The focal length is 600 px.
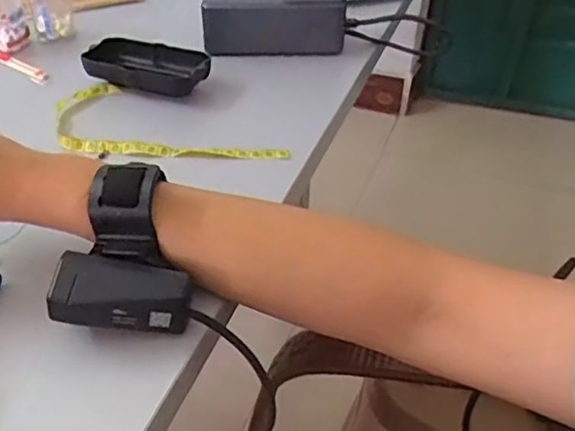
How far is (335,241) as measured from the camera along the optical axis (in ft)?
1.032

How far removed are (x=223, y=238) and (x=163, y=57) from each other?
265 mm

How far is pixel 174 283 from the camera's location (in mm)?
299

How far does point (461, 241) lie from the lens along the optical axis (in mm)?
1583

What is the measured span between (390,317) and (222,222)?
0.323 feet

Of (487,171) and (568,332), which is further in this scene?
(487,171)

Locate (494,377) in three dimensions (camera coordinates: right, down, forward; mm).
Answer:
(98, 77, 300)

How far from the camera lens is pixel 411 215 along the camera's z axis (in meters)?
1.570

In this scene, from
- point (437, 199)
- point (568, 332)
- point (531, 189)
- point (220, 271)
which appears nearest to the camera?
point (568, 332)

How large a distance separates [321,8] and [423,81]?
0.928 meters

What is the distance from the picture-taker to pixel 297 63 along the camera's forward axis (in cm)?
54.8

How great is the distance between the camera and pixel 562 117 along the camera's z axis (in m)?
1.365

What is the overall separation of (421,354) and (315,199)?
1256 millimetres

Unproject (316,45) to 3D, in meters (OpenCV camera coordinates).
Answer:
(0.024, -0.149, 0.530)

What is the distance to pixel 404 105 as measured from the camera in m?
1.434

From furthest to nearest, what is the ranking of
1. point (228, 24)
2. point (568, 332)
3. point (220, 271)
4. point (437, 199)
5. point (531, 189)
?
point (437, 199)
point (531, 189)
point (228, 24)
point (220, 271)
point (568, 332)

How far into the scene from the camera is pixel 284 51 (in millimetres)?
535

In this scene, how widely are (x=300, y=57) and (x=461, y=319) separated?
31.6 cm

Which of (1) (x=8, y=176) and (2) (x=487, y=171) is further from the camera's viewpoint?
(2) (x=487, y=171)

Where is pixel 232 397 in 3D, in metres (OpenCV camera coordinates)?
(-0.067, 0.223, 0.730)

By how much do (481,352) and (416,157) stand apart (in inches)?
46.33

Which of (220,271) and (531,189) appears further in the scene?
(531,189)

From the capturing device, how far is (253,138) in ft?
2.031
